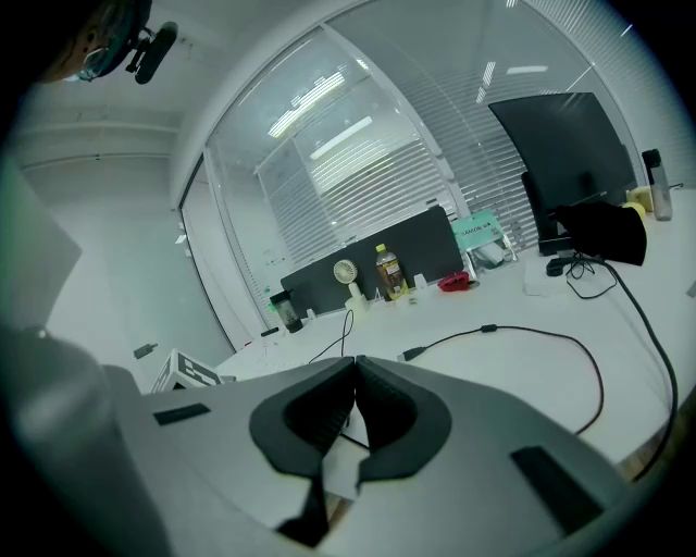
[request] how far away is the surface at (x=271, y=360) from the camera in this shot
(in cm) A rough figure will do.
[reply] 50 cm.
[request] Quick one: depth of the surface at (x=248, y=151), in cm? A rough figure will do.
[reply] 79 cm.
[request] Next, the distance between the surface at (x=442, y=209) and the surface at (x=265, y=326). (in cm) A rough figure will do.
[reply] 121 cm.
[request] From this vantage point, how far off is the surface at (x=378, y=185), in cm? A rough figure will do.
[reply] 59 cm.
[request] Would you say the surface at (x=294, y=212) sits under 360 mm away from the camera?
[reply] No.
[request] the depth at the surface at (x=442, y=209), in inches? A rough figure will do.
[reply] 19 in.
